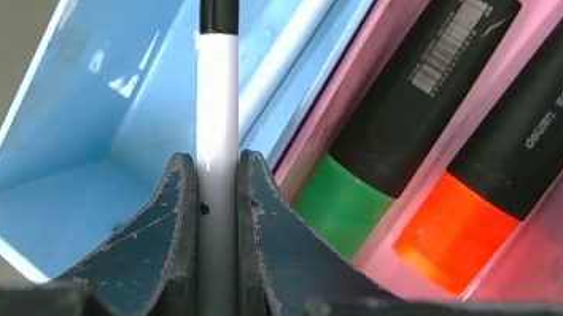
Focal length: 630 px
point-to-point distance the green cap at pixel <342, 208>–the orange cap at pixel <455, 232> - 4 centimetres
